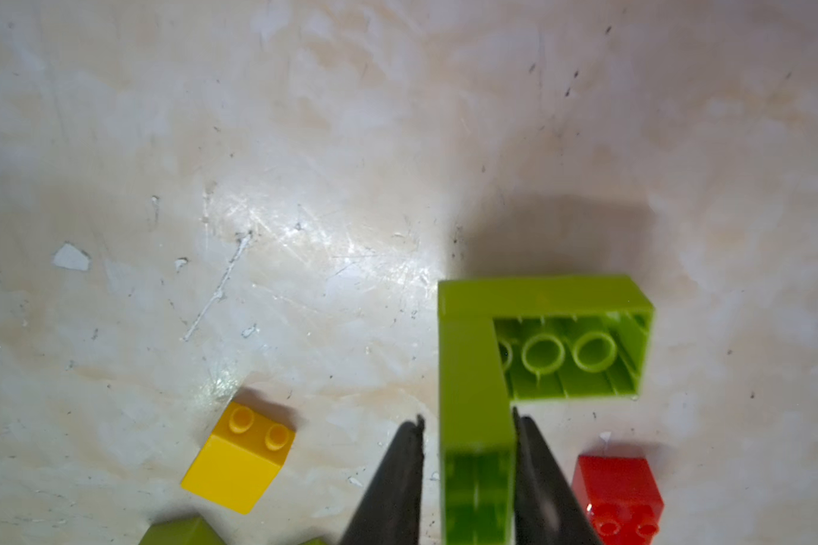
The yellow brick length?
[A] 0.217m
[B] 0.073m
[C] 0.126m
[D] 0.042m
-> D
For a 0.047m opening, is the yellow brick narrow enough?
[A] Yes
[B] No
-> A
